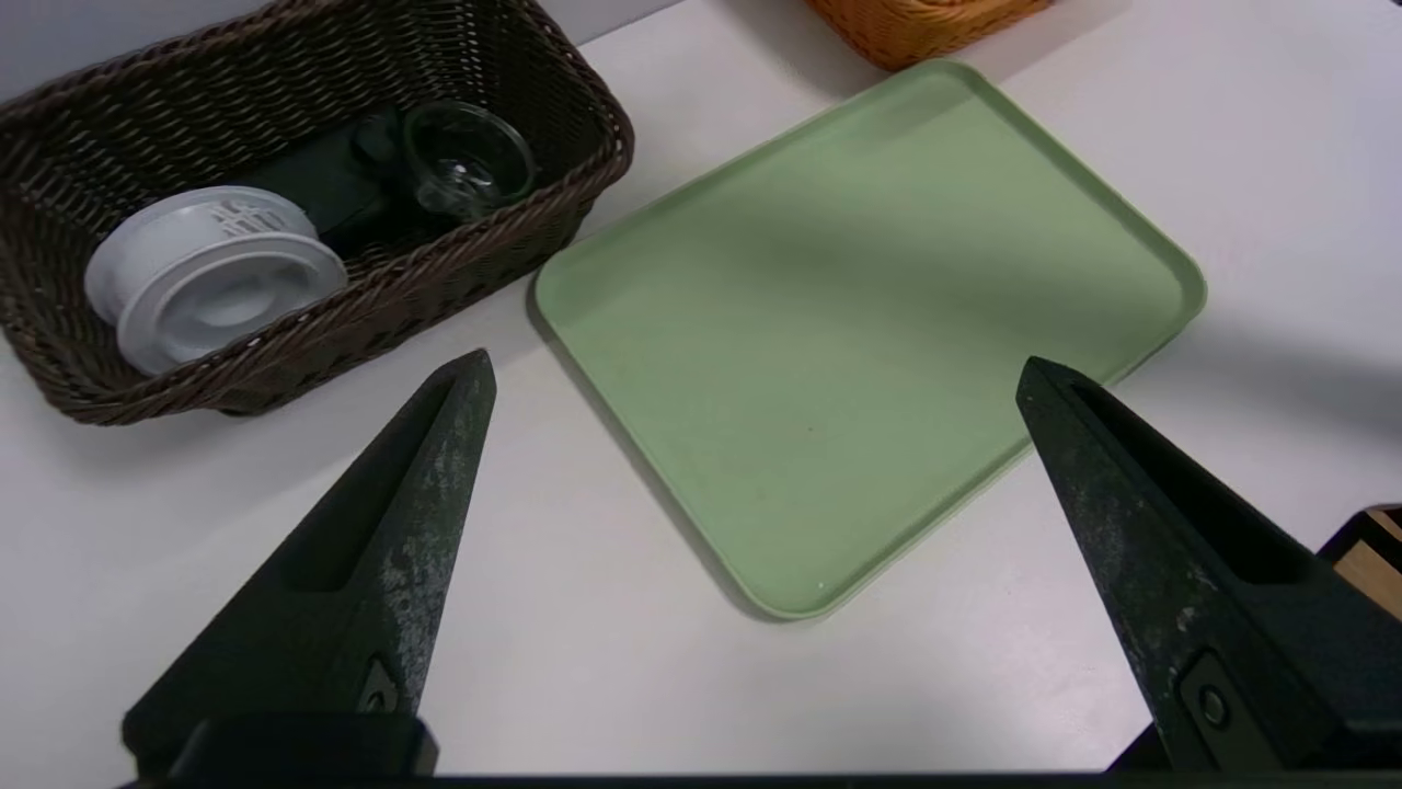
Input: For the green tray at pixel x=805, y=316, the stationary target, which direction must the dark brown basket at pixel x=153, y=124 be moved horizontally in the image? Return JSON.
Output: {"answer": "right"}
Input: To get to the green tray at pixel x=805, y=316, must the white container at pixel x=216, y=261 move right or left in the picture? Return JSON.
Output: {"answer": "right"}
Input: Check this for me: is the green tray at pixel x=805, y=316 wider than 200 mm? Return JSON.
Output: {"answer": true}
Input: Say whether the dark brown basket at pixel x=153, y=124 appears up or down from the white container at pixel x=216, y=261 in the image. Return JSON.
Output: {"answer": "up"}
